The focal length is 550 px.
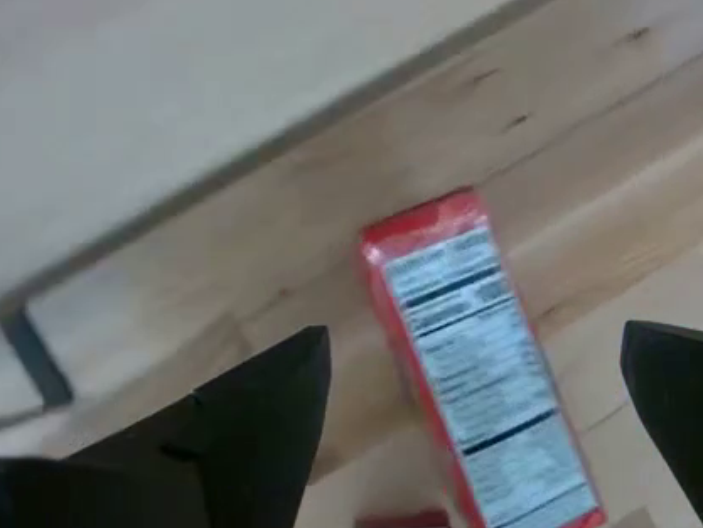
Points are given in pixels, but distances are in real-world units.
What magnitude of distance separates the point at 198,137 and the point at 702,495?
23.2cm

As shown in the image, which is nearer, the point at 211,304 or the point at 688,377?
the point at 688,377

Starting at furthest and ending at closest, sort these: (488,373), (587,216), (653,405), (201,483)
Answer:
(587,216) → (488,373) → (653,405) → (201,483)

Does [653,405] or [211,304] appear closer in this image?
[653,405]

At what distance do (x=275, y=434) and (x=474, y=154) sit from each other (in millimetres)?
195

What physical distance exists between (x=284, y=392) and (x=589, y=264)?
0.201m

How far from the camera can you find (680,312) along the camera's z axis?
0.242m

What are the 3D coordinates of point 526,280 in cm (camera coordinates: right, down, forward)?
(8.1, 0.8, 24.5)

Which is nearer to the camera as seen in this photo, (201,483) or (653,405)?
(201,483)

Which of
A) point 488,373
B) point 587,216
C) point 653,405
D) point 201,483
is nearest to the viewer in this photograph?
point 201,483

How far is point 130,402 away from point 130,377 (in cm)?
1.1

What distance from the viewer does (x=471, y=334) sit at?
0.172 meters

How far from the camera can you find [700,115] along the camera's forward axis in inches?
9.70

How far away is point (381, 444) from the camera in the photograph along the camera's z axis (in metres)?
0.244

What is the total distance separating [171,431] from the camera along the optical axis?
6.9 cm

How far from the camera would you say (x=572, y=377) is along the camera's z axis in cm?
24.2

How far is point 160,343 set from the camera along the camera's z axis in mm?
249

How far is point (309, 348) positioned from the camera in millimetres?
97

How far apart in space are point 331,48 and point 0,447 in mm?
223

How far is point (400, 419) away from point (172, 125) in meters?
0.165

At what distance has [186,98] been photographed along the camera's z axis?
253 millimetres

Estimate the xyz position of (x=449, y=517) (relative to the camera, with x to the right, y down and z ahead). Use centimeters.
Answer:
(4.4, 11.3, 24.0)

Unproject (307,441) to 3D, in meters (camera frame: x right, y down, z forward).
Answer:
(-0.007, 0.030, 0.096)
